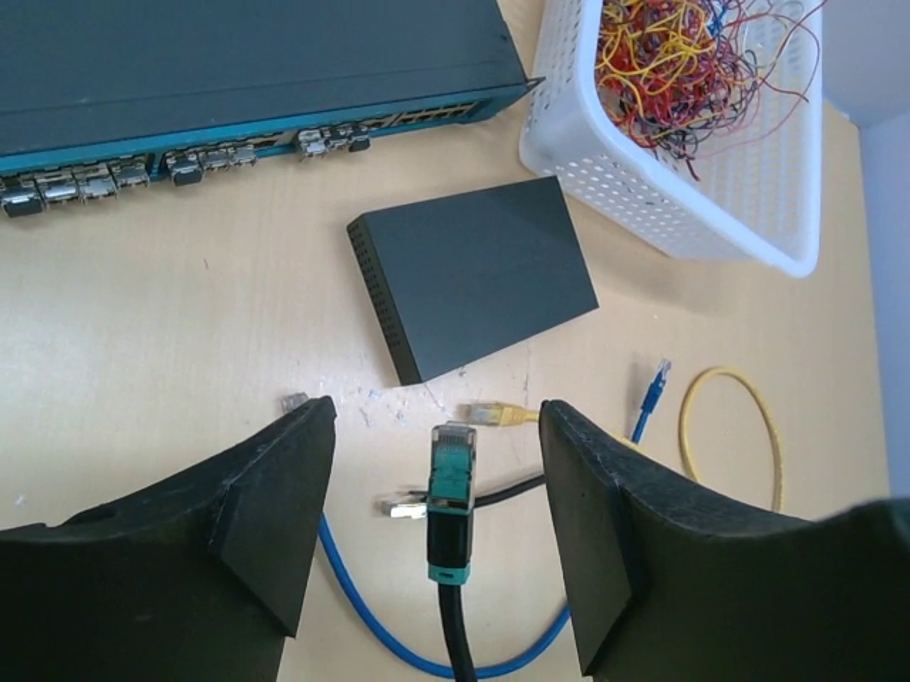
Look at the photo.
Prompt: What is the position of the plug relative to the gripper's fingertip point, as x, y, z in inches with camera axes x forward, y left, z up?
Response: [0.0, -0.2, -0.7]

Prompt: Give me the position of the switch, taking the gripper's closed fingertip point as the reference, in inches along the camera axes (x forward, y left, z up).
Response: [7.6, -0.8, 2.5]

